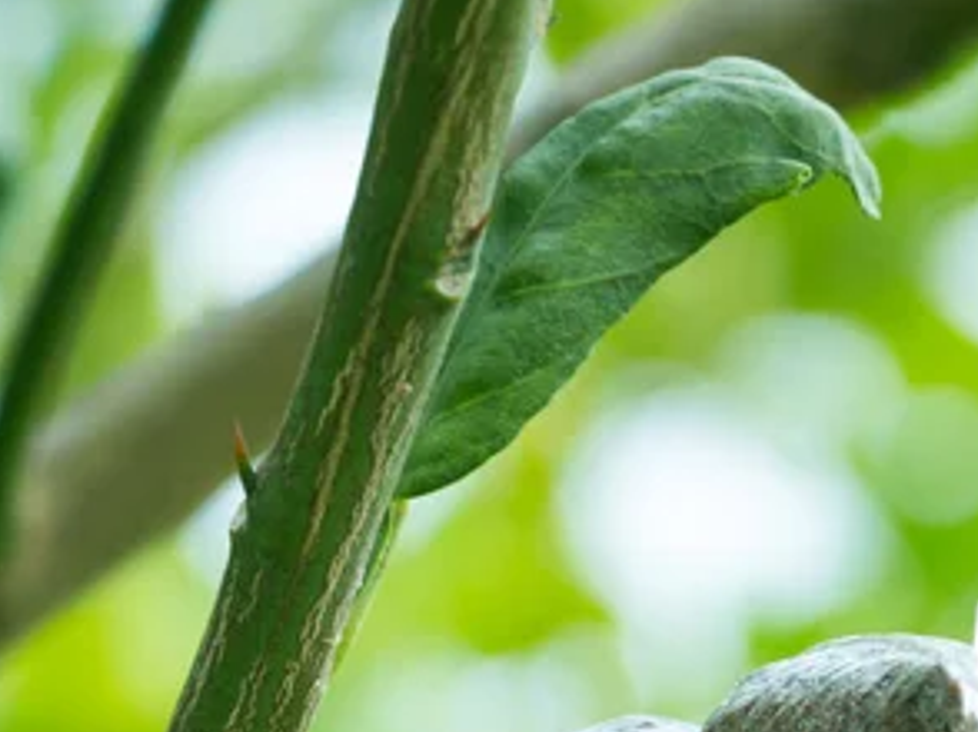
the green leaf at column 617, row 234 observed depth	16.7 in
